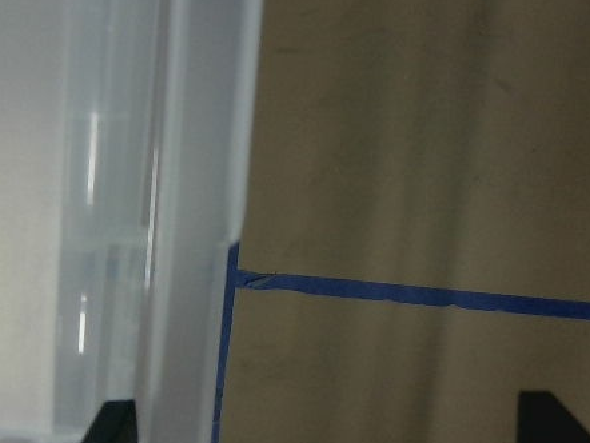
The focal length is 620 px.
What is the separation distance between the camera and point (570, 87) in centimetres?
31.4

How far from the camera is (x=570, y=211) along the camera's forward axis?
329mm

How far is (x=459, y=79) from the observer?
12.19 inches

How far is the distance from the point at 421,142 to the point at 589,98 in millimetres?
88

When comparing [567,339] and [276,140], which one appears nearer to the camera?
[276,140]

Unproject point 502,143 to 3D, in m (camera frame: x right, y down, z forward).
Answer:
(0.106, -0.040, 0.318)

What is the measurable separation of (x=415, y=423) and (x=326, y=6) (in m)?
0.229

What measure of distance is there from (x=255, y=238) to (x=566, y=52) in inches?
7.18

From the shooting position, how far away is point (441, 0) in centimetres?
30.0

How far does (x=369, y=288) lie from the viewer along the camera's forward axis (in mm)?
333

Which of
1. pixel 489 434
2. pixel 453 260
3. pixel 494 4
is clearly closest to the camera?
pixel 494 4

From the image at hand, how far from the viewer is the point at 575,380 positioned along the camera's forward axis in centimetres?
35.2

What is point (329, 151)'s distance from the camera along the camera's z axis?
314 millimetres

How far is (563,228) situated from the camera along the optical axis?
331 mm

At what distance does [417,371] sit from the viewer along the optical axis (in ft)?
1.132

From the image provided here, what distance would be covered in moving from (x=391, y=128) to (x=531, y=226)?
3.59 inches

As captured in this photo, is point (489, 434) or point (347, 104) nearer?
point (347, 104)

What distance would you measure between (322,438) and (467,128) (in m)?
0.186

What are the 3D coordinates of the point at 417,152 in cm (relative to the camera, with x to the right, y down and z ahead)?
(6.2, -3.5, 31.7)

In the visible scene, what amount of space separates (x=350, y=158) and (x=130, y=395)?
171 mm

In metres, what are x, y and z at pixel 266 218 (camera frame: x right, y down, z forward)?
(-0.015, -0.002, 0.320)

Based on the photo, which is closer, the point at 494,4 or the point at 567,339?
the point at 494,4

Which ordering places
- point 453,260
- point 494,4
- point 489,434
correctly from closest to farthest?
1. point 494,4
2. point 453,260
3. point 489,434
